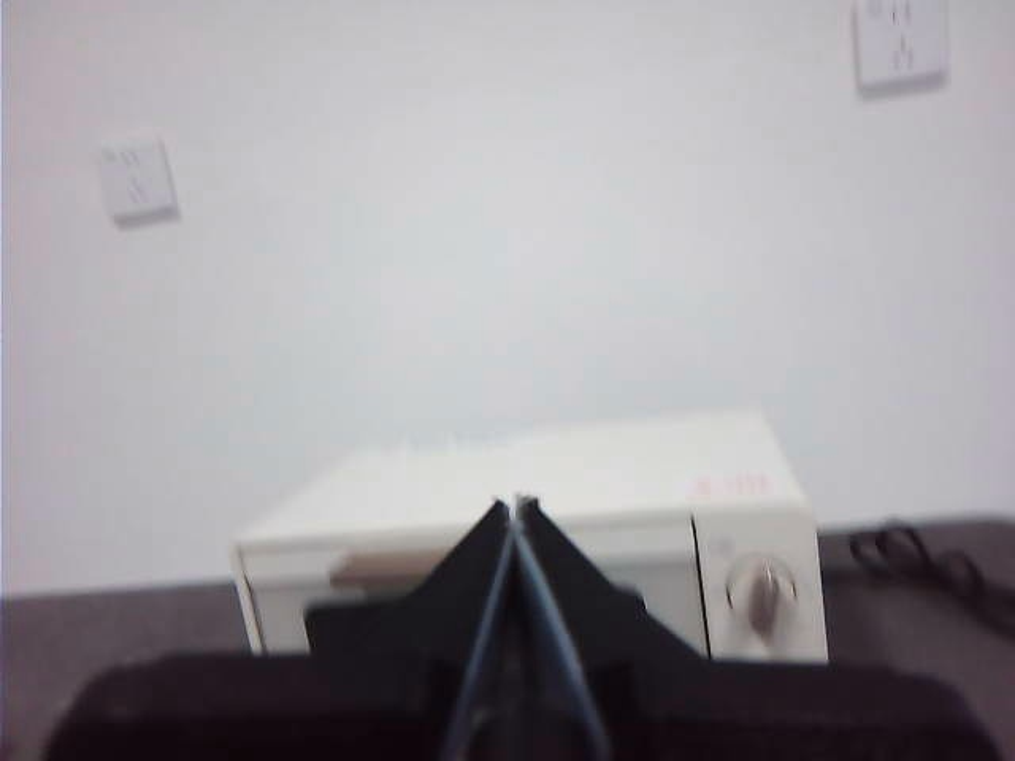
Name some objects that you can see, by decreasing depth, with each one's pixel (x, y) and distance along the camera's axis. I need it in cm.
1. white wall socket: [135, 178], 85.0 cm
2. white wall socket: [896, 40], 70.8 cm
3. black power cord: [898, 552], 70.1 cm
4. white toaster oven: [704, 517], 41.0 cm

